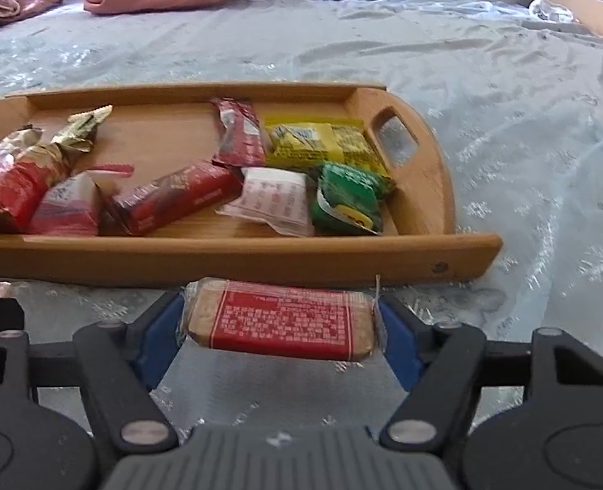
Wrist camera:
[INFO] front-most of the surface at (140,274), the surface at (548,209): The surface at (140,274)
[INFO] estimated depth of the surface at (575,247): 23.0cm
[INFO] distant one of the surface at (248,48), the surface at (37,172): The surface at (248,48)
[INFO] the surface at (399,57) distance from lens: 58.8cm
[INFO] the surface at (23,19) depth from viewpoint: 110.8cm
